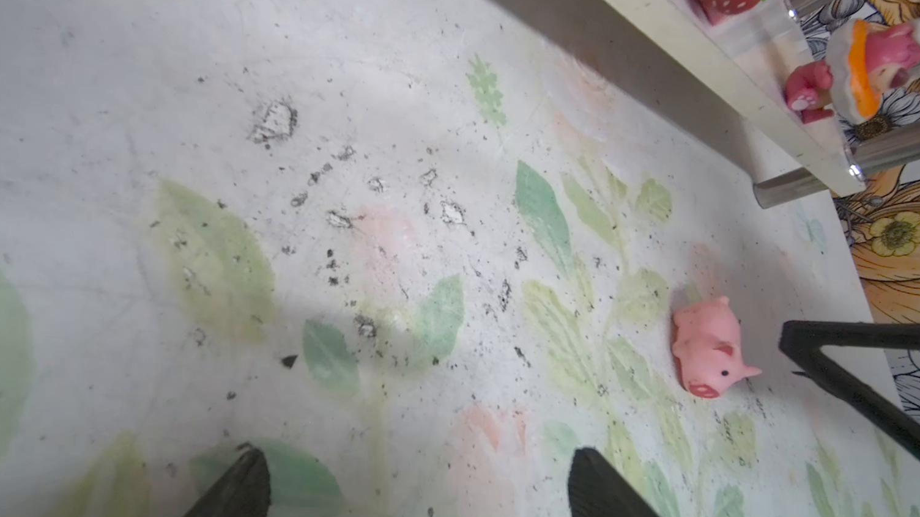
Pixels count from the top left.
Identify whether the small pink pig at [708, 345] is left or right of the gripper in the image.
right
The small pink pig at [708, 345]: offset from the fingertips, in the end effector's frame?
right by 0.151 m, down by 0.054 m and forward by 0.106 m
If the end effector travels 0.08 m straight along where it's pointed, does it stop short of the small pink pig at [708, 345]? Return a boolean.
true
